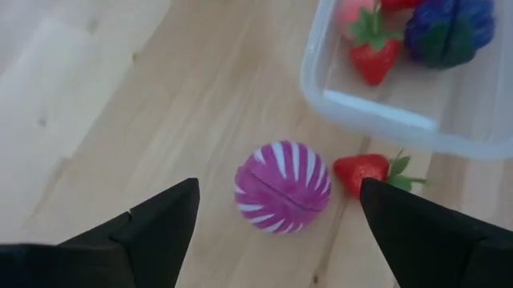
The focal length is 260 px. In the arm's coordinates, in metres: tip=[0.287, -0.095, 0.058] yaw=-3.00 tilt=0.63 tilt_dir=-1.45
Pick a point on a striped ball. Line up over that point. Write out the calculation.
Striped ball: pixel (282, 186)
Where the gripper would land: (277, 197)
Offset right in the picture: about 0.002 m
Offset up in the picture: about 0.006 m
Picture right, in the arm's axes = (cos(yaw), sin(yaw)) = (cos(-3.00), sin(-3.00)) = (-0.990, -0.141)
Picture up, in the arm's axes = (-sin(yaw), cos(yaw)) = (0.141, -0.990)
Move = offset right * picture right + offset up * picture up = 0.002 * (-0.990, -0.141) + 0.006 * (0.141, -0.990) = (-0.001, -0.006) m
Target = tip + move = (0.287, -0.095) + (-0.001, -0.006) = (0.286, -0.101) m
Distance to move = sqrt((-0.001)^2 + (-0.006)^2) = 0.006 m
Lined up before the move (within 0.02 m)? 0.006 < 0.02, so yes
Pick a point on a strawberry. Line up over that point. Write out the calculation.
Strawberry: pixel (365, 170)
Where the gripper would land: (277, 197)
Offset right in the picture: about 0.055 m
Offset up in the picture: about 0.017 m
Picture right, in the arm's axes = (cos(yaw), sin(yaw)) = (cos(-3.00), sin(-3.00)) = (-0.990, -0.141)
Picture up, in the arm's axes = (-sin(yaw), cos(yaw)) = (0.141, -0.990)
Move = offset right * picture right + offset up * picture up = 0.055 * (-0.990, -0.141) + 0.017 * (0.141, -0.990) = (-0.052, -0.025) m
Target = tip + move = (0.287, -0.095) + (-0.052, -0.025) = (0.235, -0.120) m
Distance to move = sqrt((-0.052)^2 + (-0.025)^2) = 0.058 m
Lined up before the move (within 0.02 m)? 0.058 >= 0.02, so no
